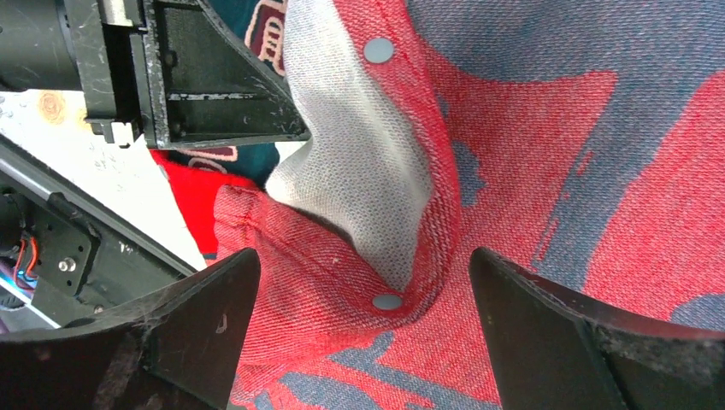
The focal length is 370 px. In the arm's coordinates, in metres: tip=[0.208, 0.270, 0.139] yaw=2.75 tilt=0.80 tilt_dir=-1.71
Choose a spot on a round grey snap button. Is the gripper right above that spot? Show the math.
Round grey snap button: pixel (379, 50)
Spot straight below the gripper: (374, 245)
Gap right in the picture ≈ 0.004 m
Gap up in the picture ≈ 0.081 m
Picture right, in the arm's axes = (cos(yaw), sin(yaw)) = (cos(2.75), sin(2.75)) = (-0.924, 0.382)
Picture up, in the arm's axes = (-sin(yaw), cos(yaw)) = (-0.382, -0.924)
Move = gap right · picture right + gap up · picture up = 0.004 · (-0.924, 0.382) + 0.081 · (-0.382, -0.924) = (-0.035, -0.073) m
Target = tip + move = (0.208, 0.270) + (-0.035, -0.073) = (0.173, 0.197) m
Length of the move = √((-0.035)² + (-0.073)²) = 0.081 m
Lined up (within 0.02 m)? 0.081 ≥ 0.02, so no
